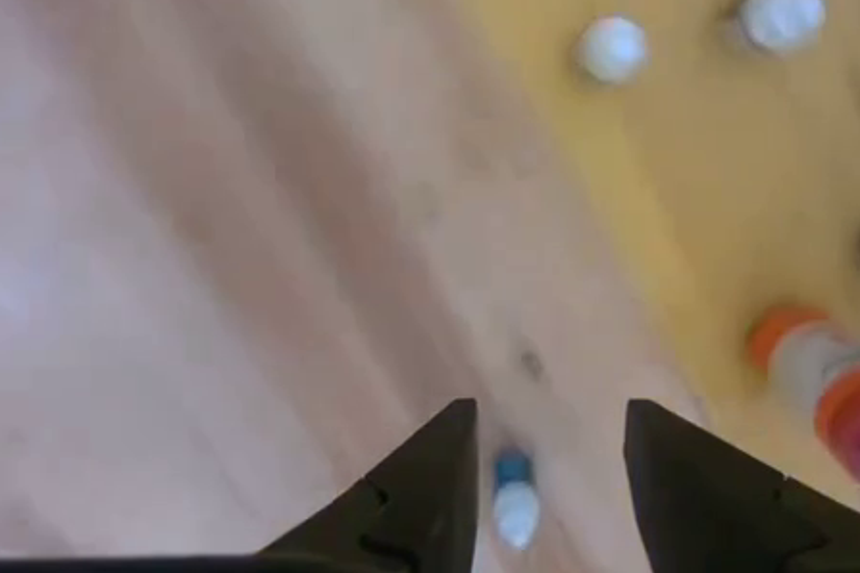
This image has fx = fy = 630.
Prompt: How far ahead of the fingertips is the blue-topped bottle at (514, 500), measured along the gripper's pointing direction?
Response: 11.4 cm

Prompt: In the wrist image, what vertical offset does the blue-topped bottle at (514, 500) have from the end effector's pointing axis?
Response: down by 10.2 cm

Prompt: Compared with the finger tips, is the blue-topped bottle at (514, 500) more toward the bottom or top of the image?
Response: bottom

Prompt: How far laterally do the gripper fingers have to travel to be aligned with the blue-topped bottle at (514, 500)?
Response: left by 0.2 cm

